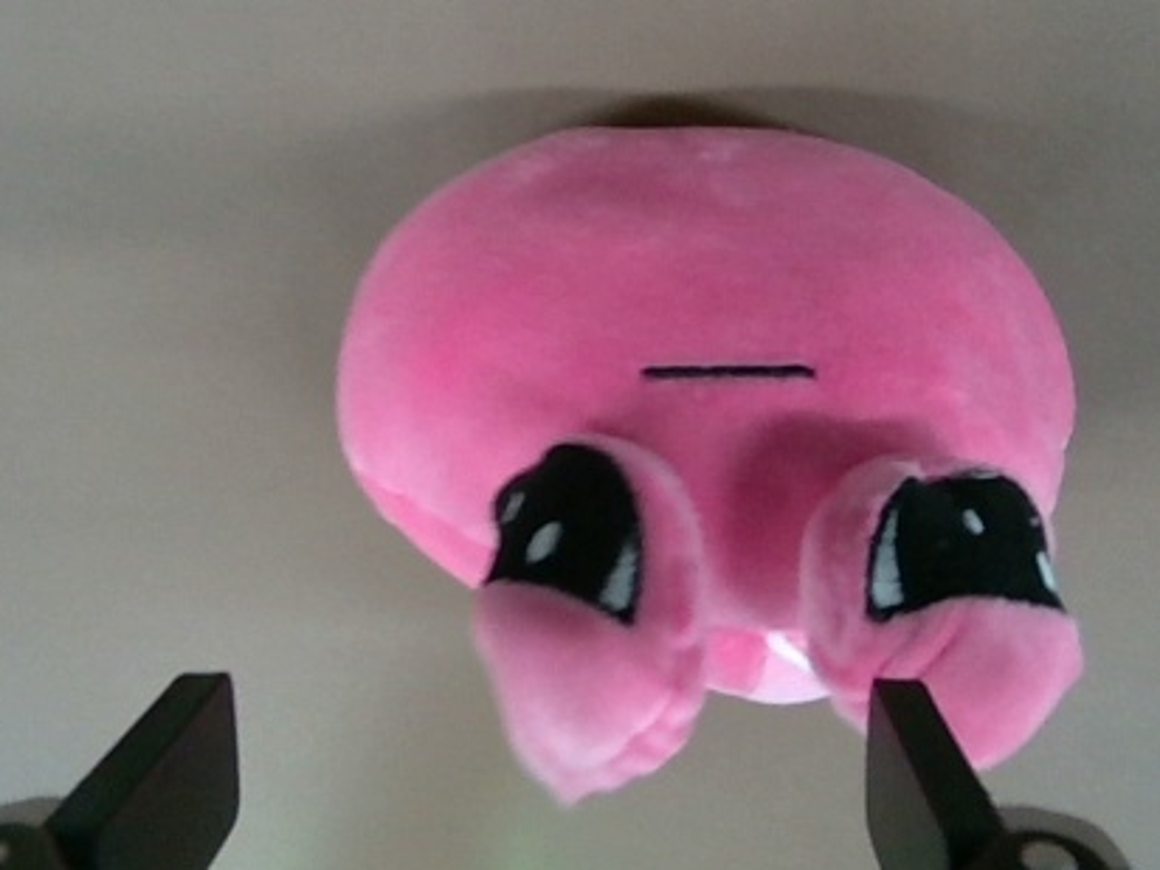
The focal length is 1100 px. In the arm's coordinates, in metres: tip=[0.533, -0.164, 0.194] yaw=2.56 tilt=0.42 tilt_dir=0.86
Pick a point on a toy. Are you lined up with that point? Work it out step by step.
Toy: at (713, 395)
Spot straight below the gripper: (558, 693)
Error right in the image ≈ 0.026 m
Error up in the image ≈ 0.016 m
Image right, in the arm's axes = (cos(yaw), sin(yaw)) = (cos(2.56), sin(2.56)) = (-0.836, 0.549)
Image up, in the arm's axes = (-sin(yaw), cos(yaw)) = (-0.549, -0.836)
Move = error right × image right + error up × image up = 0.026 × (-0.836, 0.549) + 0.016 × (-0.549, -0.836) = (-0.031, 0.001) m
Goal = tip + move = (0.533, -0.164) + (-0.031, 0.001) = (0.502, -0.163) m
Length of the move = √((-0.031)² + 0.001²) = 0.031 m
Lined up (within 0.02 m)? 0.031 ≥ 0.02, so no
